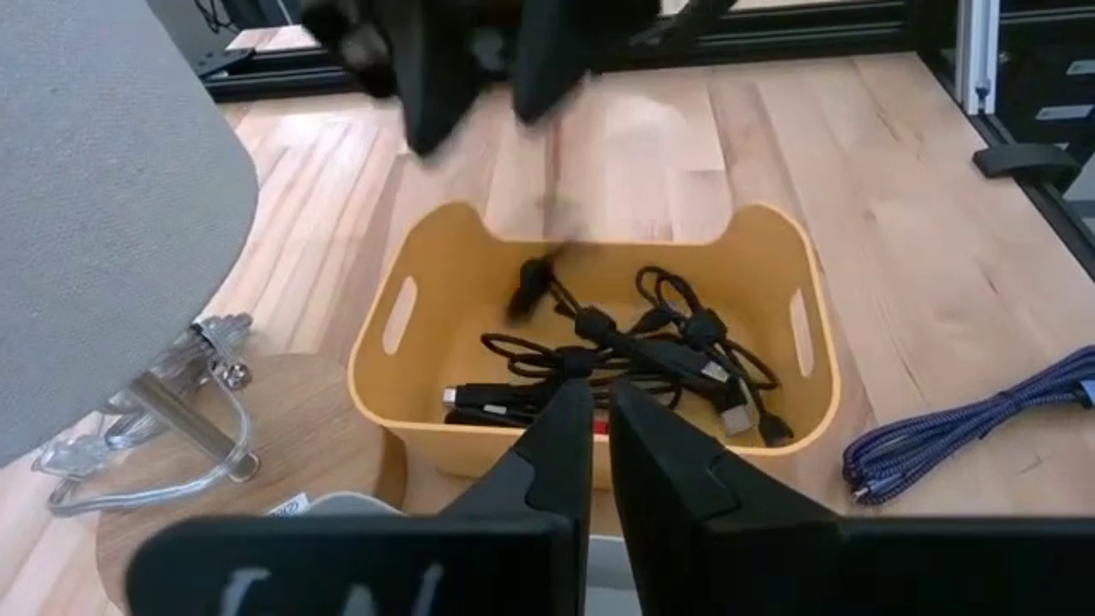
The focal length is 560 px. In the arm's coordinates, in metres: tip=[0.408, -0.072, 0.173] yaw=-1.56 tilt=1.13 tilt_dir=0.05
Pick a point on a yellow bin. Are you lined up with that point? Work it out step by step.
Yellow bin: pixel (390, 380)
Where the gripper would land if it went straight down: below the picture
Offset right in the picture ~ -0.102 m
Offset up in the picture ~ 0.108 m
Picture right, in the arm's axes = (cos(yaw), sin(yaw)) = (cos(-1.56), sin(-1.56)) = (0.011, -1.000)
Picture up, in the arm's axes = (-sin(yaw), cos(yaw)) = (1.000, 0.011)
Move = offset right * picture right + offset up * picture up = -0.102 * (0.011, -1.000) + 0.108 * (1.000, 0.011) = (0.107, 0.103) m
Goal = tip + move = (0.408, -0.072) + (0.107, 0.103) = (0.515, 0.031) m
Length of the move = sqrt(0.107**2 + 0.103**2) = 0.149 m
Lined up (within 0.02 m)? 0.149 >= 0.02, so no
